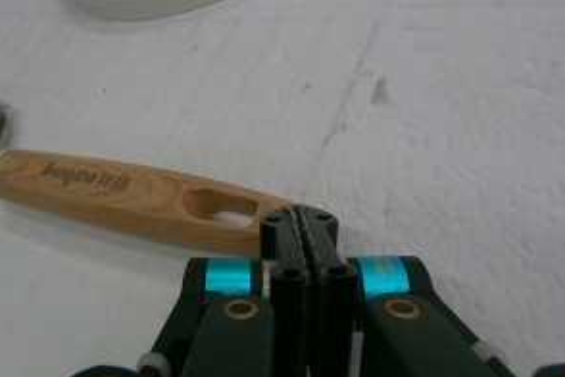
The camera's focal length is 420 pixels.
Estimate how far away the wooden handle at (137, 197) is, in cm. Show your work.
Physical span ≈ 2.1 cm
Edges: (130, 233), (143, 167)
Apparent span = √((143 - 130)² + (233 - 167)²) = 67 px
Distance from the camera = focal length · physical span / apparent span = 420 · 2.1 / 67 = 13.2 cm
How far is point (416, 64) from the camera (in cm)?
12.8
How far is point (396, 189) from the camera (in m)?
0.11
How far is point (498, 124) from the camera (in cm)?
10.9
